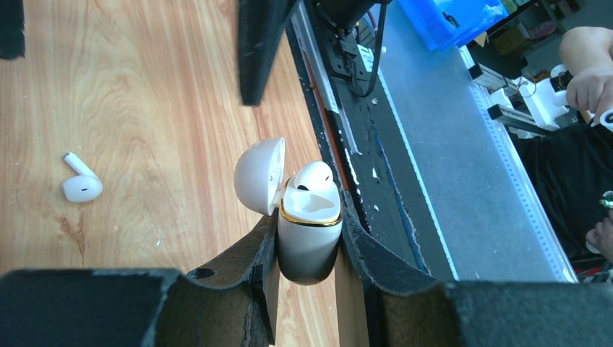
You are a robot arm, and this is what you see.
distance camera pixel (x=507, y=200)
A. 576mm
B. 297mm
A. 576mm
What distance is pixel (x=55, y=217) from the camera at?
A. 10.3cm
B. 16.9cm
B. 16.9cm
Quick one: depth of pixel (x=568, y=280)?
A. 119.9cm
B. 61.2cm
B. 61.2cm
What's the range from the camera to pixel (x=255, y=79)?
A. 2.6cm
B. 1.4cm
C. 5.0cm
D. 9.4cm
D. 9.4cm
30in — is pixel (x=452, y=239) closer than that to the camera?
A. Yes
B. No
A. Yes
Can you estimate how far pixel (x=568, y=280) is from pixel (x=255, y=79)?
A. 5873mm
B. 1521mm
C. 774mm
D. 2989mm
C. 774mm
